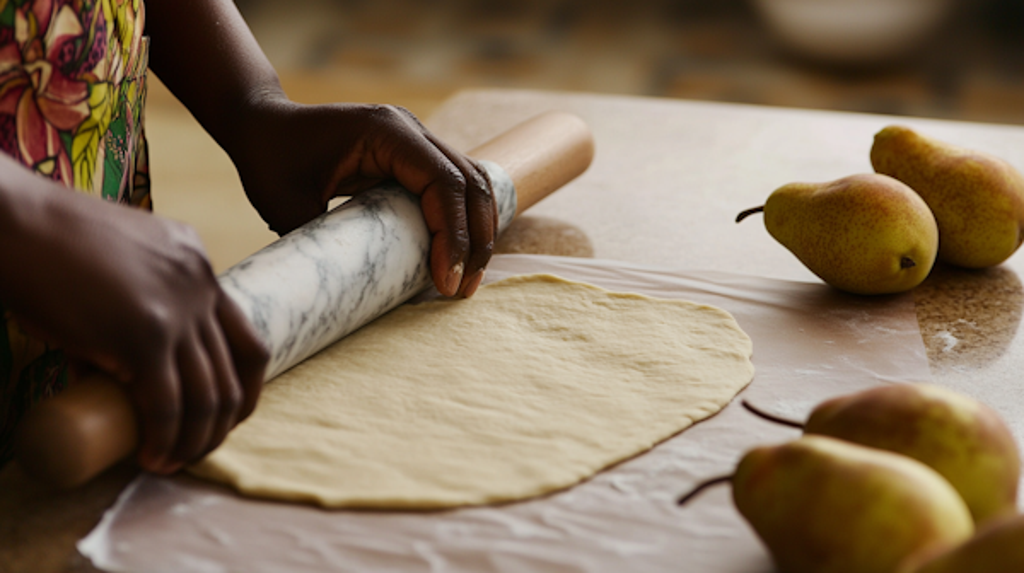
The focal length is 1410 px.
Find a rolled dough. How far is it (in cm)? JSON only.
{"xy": [483, 398], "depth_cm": 79.4}
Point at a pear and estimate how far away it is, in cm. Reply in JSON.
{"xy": [932, 439], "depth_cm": 64.9}
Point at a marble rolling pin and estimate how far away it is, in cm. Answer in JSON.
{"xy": [313, 292], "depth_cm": 81.6}
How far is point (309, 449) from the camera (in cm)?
74.8
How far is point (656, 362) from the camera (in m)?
0.835
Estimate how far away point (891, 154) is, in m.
0.987
